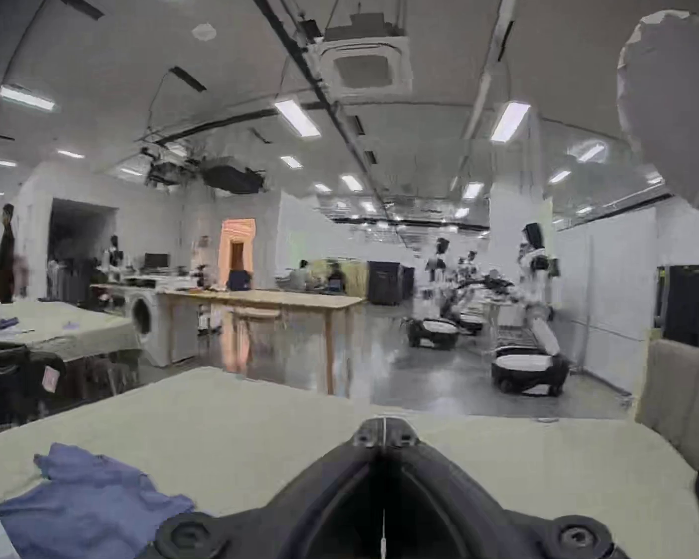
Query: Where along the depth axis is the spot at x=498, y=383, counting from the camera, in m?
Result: 2.135 metres
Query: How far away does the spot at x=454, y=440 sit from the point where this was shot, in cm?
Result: 71.8 centimetres
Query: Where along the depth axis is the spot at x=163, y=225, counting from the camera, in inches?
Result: 258.3 inches
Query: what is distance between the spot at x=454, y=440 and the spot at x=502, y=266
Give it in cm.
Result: 523.4 centimetres
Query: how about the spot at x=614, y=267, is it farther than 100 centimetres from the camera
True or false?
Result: true
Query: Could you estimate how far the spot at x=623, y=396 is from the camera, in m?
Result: 1.559 metres
